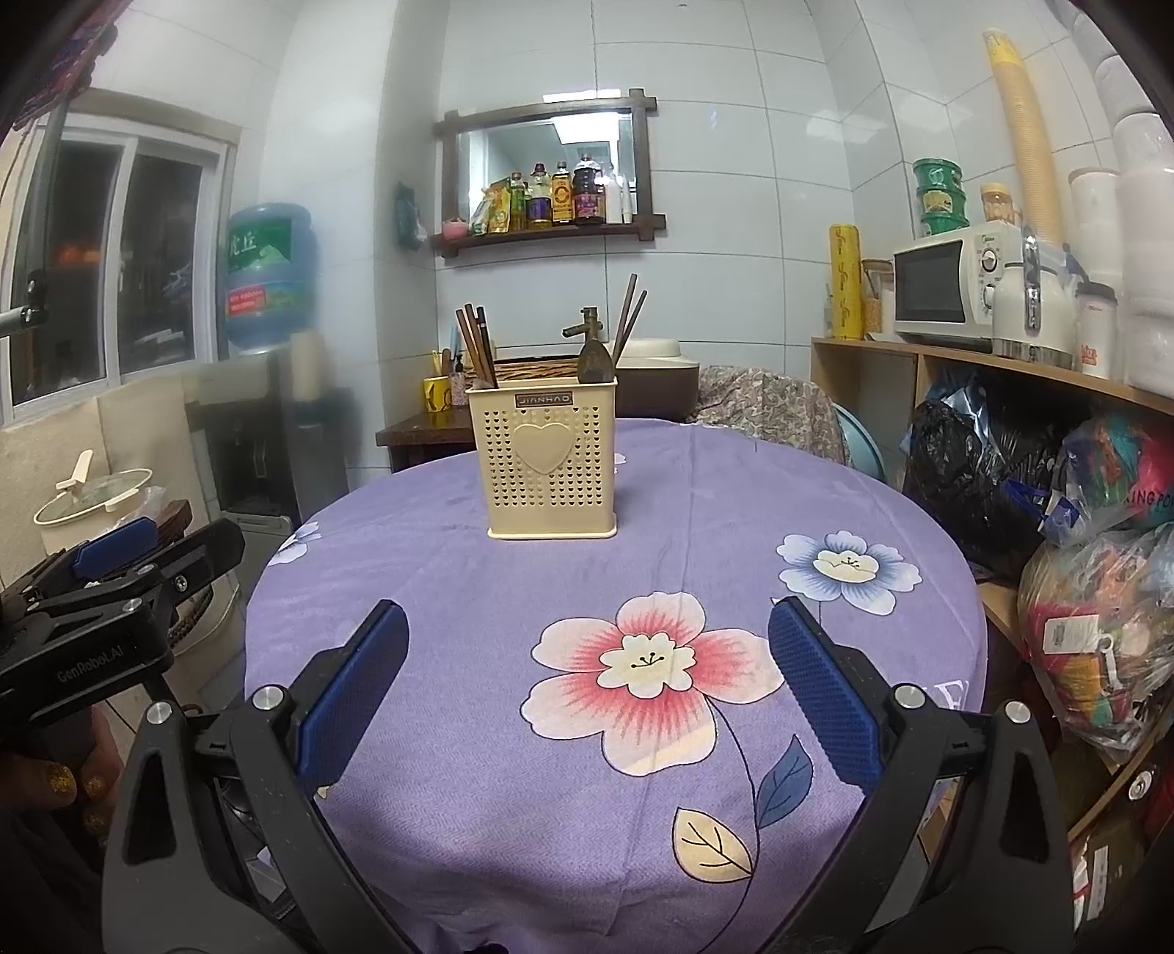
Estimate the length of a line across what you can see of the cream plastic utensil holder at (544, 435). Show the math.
True span: about 13.0 cm
Opposite edges: (479, 459), (614, 458)
Apparent span = sqrt((614 - 479)^2 + (459 - 458)^2) = 135 px
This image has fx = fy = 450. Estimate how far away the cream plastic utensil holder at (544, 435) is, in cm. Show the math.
Depth = focal length * true span / apparent span = 450 * 13.0 / 135 = 43.3 cm
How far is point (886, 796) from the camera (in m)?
0.041
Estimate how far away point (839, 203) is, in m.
1.180
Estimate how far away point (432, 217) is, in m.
1.304
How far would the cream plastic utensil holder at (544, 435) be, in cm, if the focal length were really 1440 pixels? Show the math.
Depth = focal length * true span / apparent span = 1440 * 13.0 / 135 = 138.7 cm
